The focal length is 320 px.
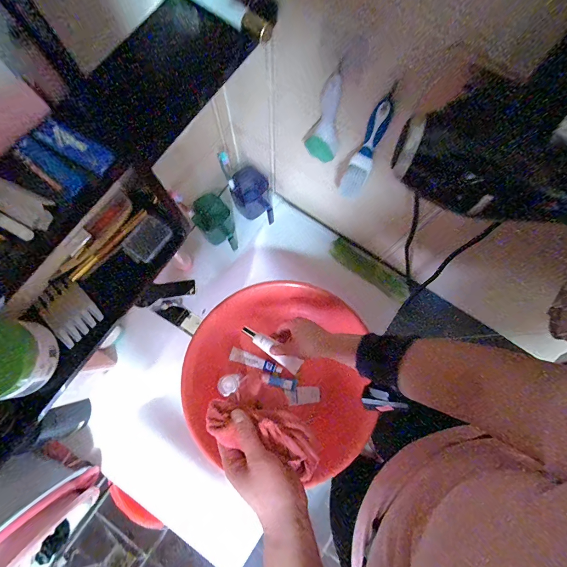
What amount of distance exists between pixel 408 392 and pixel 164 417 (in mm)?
562

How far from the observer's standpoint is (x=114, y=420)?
0.681 meters

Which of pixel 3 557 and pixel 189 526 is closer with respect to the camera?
pixel 3 557

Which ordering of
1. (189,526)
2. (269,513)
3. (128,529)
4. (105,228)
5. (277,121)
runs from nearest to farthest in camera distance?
(269,513) < (105,228) < (277,121) < (189,526) < (128,529)

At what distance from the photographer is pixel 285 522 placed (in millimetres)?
318

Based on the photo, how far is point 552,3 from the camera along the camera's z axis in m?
0.185

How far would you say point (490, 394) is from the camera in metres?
0.351

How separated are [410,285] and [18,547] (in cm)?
82.8

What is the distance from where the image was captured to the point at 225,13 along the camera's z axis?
0.324 m

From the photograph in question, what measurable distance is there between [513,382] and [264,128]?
532 mm

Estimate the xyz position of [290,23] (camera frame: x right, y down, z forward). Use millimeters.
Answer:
(8, -295, 358)

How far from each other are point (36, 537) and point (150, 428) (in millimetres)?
239

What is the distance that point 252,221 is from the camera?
2.511 feet

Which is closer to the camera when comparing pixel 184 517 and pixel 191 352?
pixel 191 352

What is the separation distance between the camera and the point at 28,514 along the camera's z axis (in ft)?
1.574

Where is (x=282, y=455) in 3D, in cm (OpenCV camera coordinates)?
(-0.1, 19.7, 36.0)

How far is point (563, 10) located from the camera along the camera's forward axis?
0.183 m

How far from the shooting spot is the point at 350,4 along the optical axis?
308mm

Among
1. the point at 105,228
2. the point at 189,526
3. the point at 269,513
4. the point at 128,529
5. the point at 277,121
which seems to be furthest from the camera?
the point at 128,529

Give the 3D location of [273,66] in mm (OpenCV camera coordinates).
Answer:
(-14, -299, 434)

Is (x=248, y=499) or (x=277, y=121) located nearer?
(x=248, y=499)

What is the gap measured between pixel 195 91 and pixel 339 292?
57.1 centimetres

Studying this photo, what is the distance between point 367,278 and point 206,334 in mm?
404
